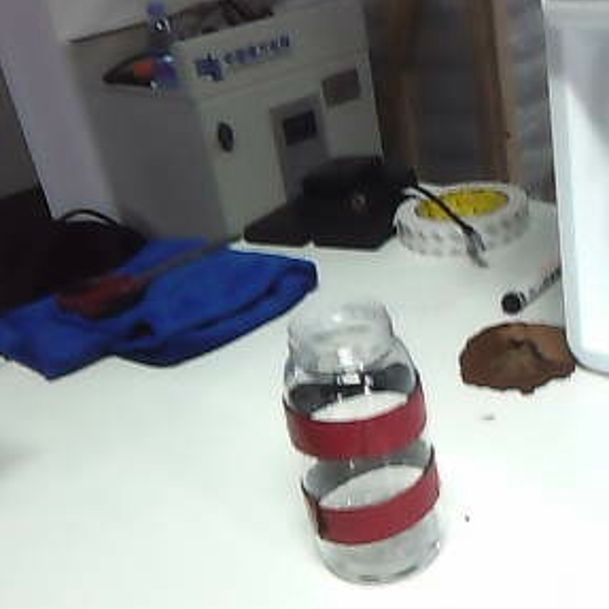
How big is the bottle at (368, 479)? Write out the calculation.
Physical size ≈ 13.0 cm
Opposite edges: (334, 305), (389, 580)
Size in pixels = √((389 - 334)² + (580 - 305)²) = 280 px
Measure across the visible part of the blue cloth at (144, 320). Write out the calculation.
Physical size ≈ 24.3 cm
Opposite edges: (9, 358), (314, 274)
Size in pixels = √((314 - 9)² + (358 - 274)²) = 316 px
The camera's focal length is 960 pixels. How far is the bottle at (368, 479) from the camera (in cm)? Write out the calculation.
Distance from the camera = focal length × physical size / size in pixels = 960 × 13.0 / 280 = 44.6 cm
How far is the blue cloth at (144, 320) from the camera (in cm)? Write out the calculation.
Distance from the camera = focal length × physical size / size in pixels = 960 × 24.3 / 316 = 73.8 cm
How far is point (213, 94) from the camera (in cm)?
188.5
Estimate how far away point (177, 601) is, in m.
0.468
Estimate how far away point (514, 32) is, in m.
2.179
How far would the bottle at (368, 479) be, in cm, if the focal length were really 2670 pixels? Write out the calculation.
Distance from the camera = focal length × physical size / size in pixels = 2670 × 13.0 / 280 = 124.0 cm
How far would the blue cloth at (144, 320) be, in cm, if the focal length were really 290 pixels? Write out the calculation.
Distance from the camera = focal length × physical size / size in pixels = 290 × 24.3 / 316 = 22.3 cm
